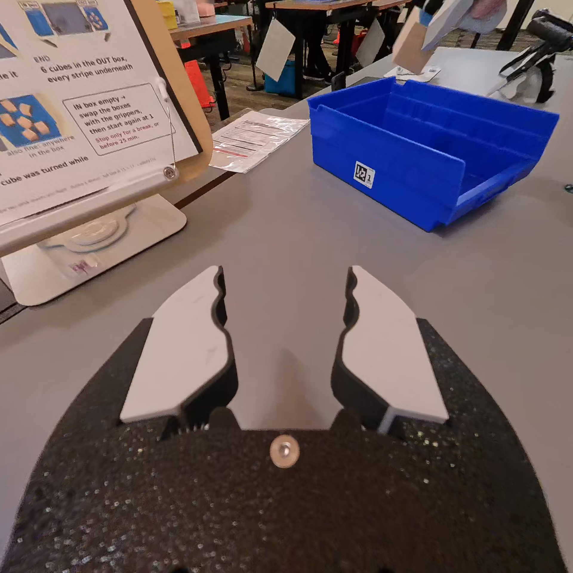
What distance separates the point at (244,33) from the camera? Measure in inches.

168.3

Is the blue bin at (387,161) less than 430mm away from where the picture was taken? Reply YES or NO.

YES

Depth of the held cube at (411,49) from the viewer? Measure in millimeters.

286

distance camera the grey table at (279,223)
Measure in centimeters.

36.4

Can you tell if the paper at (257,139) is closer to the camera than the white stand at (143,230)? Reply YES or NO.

NO

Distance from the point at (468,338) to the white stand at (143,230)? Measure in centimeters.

43.4

